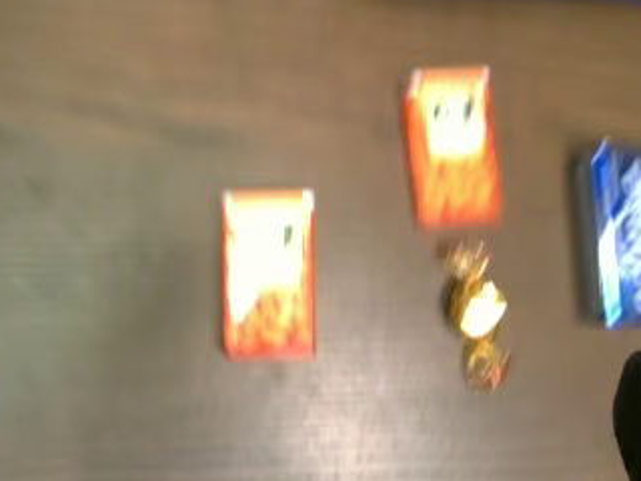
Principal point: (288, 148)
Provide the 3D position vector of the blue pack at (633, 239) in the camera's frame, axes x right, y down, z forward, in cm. (15.2, 4.0, 28.4)
